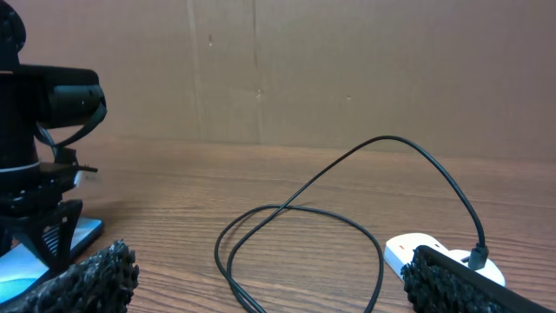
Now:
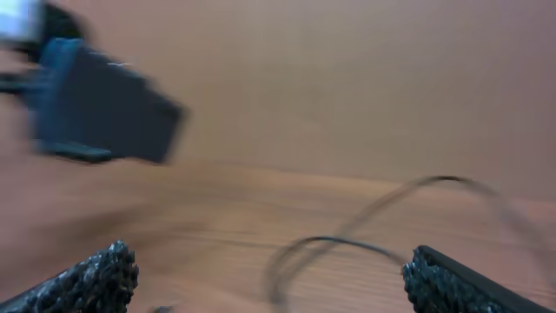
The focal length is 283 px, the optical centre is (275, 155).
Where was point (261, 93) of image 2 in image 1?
[202, 64]
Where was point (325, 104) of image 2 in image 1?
[269, 74]
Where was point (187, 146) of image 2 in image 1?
[125, 125]
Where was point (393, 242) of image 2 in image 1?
[338, 204]
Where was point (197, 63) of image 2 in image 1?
[128, 32]
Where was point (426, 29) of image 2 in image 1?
out of view
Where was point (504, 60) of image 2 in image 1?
[432, 27]
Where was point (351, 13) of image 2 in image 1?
out of view
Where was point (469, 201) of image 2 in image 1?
[405, 161]
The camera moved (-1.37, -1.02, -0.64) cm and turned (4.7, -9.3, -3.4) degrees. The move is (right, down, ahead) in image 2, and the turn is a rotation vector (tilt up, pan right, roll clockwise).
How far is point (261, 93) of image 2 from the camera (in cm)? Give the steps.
In image 1: (202, 64)
Lens distortion: small
With the camera's turn undone = (202, 64) rotated by (-4.7, 9.3, 3.4) degrees = (255, 88)
Parallax in x = 255 - 261 = -6 px, too small to triangulate
Depth by eye: about 65.4 cm
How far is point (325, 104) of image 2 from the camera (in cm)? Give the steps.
In image 1: (269, 74)
Lens distortion: small
With the camera's turn undone = (269, 74) rotated by (-4.7, 9.3, 3.4) degrees = (319, 99)
Parallax in x = 319 - 325 = -6 px, too small to triangulate
Depth by eye: about 60.8 cm
